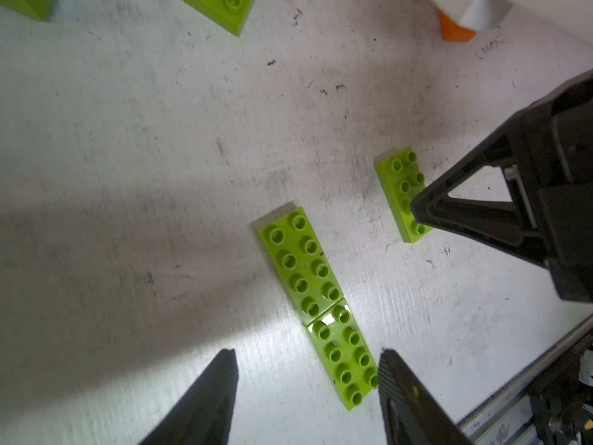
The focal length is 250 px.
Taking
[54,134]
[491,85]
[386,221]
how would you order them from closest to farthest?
1. [54,134]
2. [386,221]
3. [491,85]

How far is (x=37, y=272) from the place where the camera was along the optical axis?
12.1 centimetres

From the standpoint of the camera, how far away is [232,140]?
5.96 inches

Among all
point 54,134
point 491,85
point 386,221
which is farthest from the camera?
point 491,85

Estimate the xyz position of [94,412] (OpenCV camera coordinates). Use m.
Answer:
(-0.099, 0.087, 0.126)

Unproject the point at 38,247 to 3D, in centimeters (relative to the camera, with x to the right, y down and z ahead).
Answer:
(-12.0, 1.1, 12.1)

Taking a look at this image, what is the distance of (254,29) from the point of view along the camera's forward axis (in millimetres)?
158

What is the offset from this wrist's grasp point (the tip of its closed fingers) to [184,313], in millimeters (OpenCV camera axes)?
(-66, -3, 45)

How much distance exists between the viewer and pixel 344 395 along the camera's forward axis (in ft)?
0.527

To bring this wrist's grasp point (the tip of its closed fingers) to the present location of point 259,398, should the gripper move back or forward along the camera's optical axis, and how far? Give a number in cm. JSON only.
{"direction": "forward", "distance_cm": 5.7}

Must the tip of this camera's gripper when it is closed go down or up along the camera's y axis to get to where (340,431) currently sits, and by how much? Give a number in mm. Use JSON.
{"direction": "down", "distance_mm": 84}

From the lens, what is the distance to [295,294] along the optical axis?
151 mm

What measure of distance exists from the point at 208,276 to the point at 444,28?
0.267 metres

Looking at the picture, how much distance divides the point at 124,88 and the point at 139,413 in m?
0.159

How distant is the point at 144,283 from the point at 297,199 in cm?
9.7

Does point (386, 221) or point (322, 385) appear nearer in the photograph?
point (322, 385)

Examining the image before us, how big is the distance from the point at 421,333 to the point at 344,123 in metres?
0.164

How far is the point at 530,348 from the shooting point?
0.239 metres

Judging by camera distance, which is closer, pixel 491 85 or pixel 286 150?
pixel 286 150

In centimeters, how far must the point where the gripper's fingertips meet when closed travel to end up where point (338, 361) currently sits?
7.1

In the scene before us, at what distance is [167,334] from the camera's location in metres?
0.137

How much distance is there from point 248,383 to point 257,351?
0.017m

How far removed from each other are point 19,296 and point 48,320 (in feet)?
0.050

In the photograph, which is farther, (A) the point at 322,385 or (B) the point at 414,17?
(B) the point at 414,17

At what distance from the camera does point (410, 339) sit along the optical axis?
19.0 cm

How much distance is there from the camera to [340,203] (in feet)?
0.571

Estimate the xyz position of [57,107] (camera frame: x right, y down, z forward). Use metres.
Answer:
(-0.115, -0.052, 0.125)
